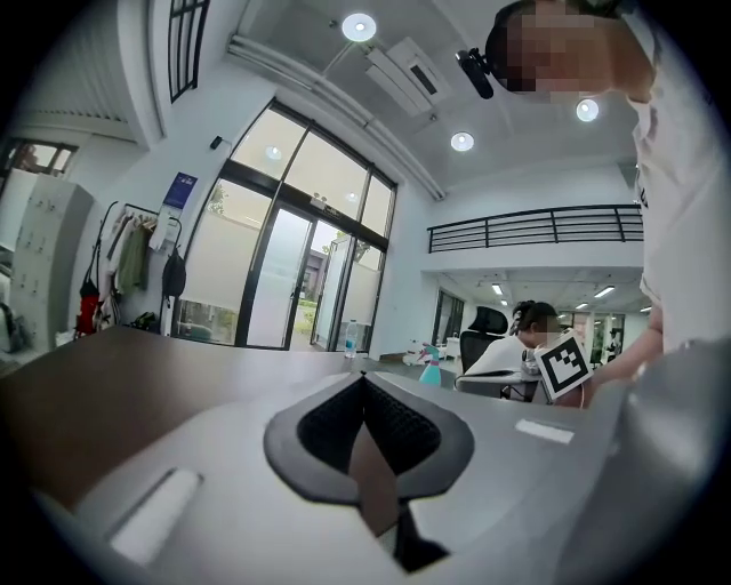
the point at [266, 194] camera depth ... 2.228 metres
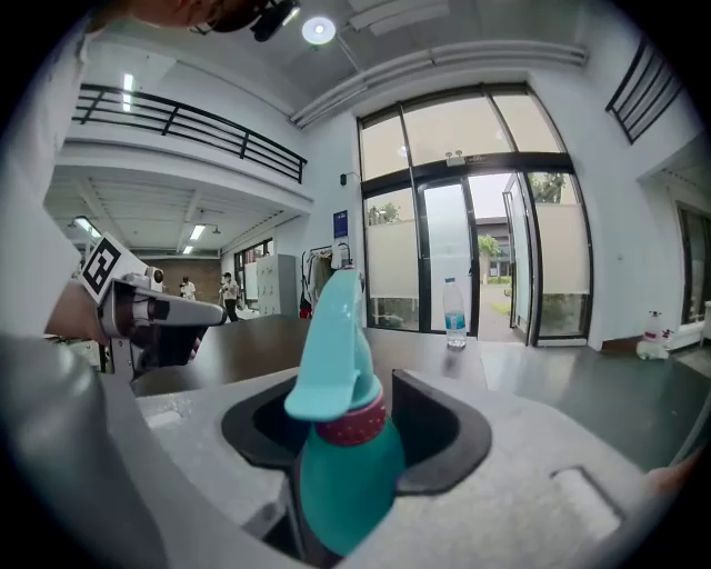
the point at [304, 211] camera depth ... 2.936 metres
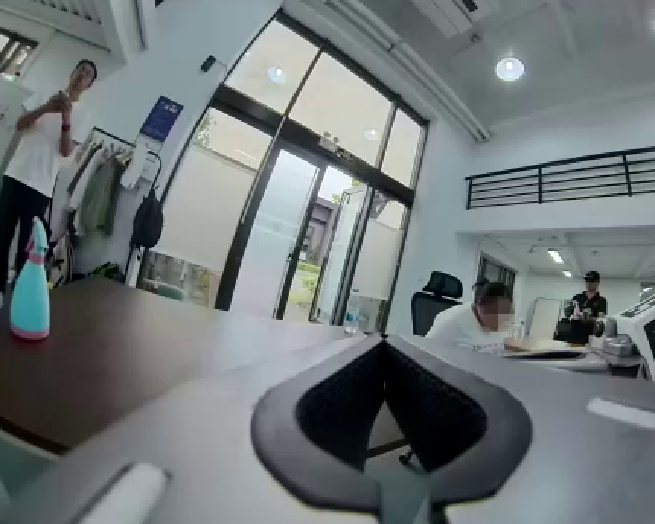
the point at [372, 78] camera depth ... 3.188 metres
